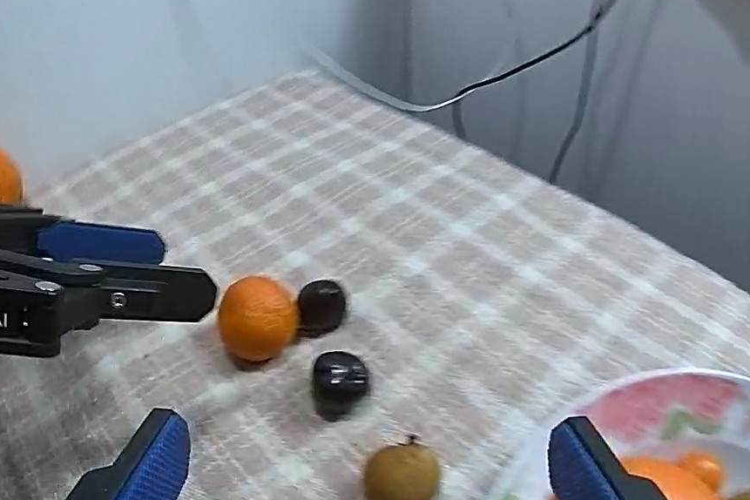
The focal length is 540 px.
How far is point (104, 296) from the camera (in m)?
0.154
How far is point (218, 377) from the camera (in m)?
0.234
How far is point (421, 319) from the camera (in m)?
0.254
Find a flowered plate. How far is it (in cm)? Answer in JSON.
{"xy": [664, 402], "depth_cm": 18.0}
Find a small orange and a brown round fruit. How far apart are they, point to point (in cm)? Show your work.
Small orange: pixel (258, 327), depth ≈ 22.7 cm
Brown round fruit: pixel (402, 481), depth ≈ 17.4 cm
Gap across the image ≈ 7.6 cm
Depth gap = 22.7 - 17.4 = 5.3 cm
Total distance = sqrt(gap across the image^2 + depth gap^2) = sqrt(7.6^2 + 5.3^2) = 9.3 cm
